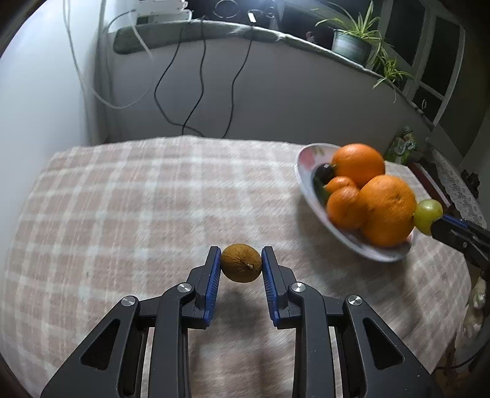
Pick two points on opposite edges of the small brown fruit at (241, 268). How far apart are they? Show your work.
True size ≈ 2.6 cm
Edges: (241, 243), (241, 283)
Size in pixels = 283 - 243 = 40 px
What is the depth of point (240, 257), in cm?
11.1
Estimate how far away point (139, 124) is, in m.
0.442
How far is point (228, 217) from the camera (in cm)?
17.3
